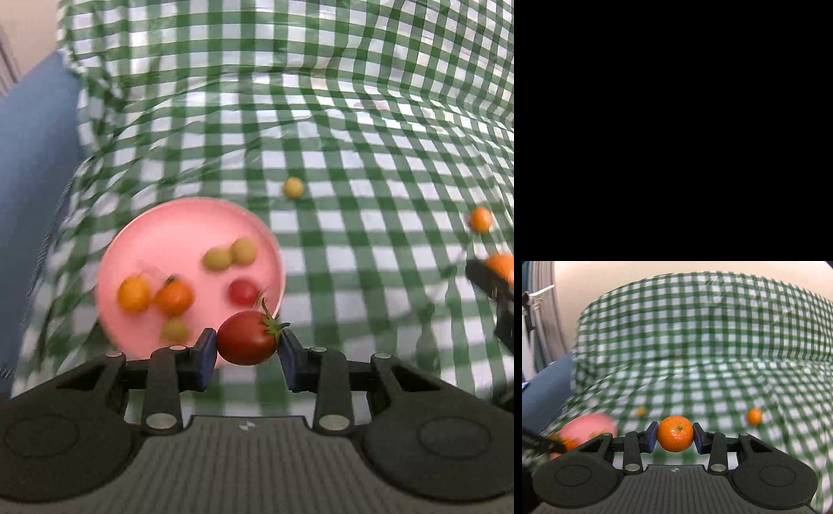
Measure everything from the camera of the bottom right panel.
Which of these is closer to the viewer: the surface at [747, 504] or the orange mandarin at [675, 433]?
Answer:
the surface at [747, 504]
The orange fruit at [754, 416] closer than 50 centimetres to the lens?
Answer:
yep
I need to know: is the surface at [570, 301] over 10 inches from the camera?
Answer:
yep
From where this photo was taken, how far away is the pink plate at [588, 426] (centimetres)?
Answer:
36.5 centimetres
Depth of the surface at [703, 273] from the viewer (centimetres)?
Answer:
50.6 centimetres
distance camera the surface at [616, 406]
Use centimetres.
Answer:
45.3 centimetres
